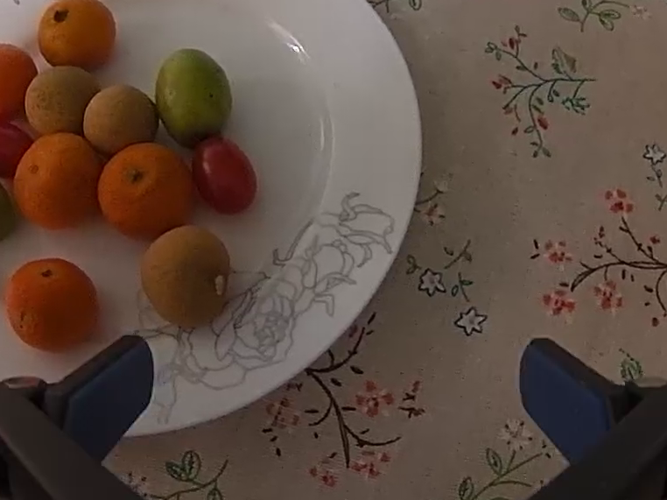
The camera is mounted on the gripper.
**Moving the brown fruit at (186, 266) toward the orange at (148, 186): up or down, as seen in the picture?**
up

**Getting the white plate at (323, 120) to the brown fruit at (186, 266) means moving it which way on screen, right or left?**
left

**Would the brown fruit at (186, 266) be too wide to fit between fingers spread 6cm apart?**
nope

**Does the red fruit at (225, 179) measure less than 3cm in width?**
yep

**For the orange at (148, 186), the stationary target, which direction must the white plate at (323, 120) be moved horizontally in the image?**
left

